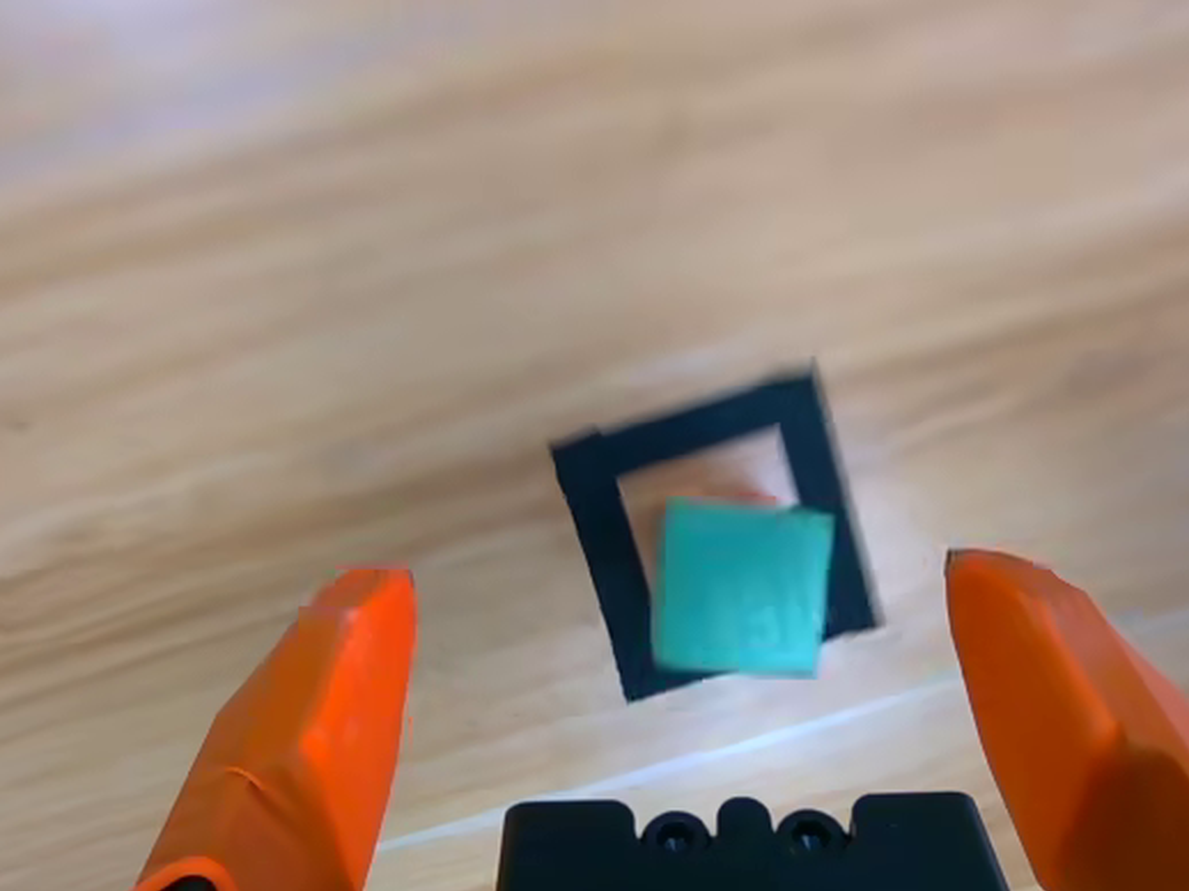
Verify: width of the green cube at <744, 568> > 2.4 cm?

Yes

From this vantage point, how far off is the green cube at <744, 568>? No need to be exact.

26 cm from the camera.

